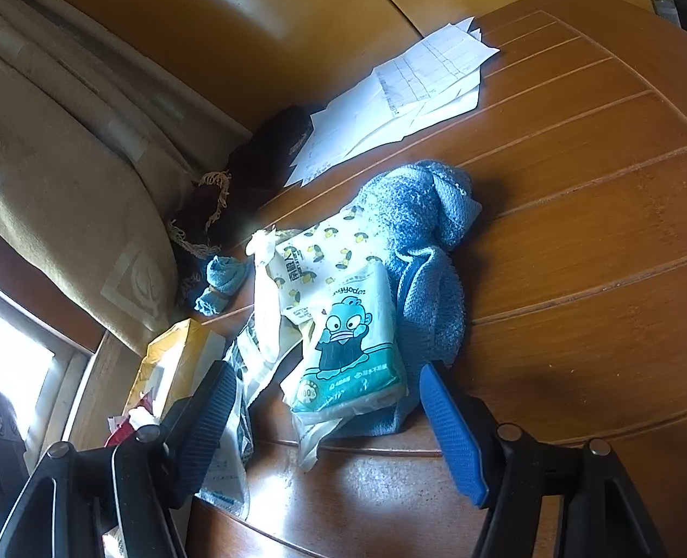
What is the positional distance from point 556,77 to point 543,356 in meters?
0.24

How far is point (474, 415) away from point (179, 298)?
50.0 cm

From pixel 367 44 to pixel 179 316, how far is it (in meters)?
0.54

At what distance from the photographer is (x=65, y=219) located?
33.4cm

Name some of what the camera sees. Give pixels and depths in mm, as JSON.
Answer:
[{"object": "tissue pack", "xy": [352, 340], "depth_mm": 151}]

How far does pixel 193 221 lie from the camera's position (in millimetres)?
504

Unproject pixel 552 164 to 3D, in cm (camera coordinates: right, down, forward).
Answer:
(13.0, -7.0, 16.9)

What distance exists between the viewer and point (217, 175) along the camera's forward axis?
523mm

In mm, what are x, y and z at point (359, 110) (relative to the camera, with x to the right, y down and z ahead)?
(24, -236, 427)

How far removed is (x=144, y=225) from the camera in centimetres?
43.5

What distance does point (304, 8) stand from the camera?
40.8 cm

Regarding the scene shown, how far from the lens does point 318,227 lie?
0.733ft

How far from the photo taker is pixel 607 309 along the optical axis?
11.1 centimetres

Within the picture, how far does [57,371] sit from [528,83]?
2.544ft

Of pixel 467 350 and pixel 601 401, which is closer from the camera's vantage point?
pixel 601 401

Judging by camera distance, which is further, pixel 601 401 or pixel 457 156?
pixel 457 156

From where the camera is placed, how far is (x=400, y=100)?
0.35 meters

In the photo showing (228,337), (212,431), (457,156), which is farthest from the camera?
(228,337)
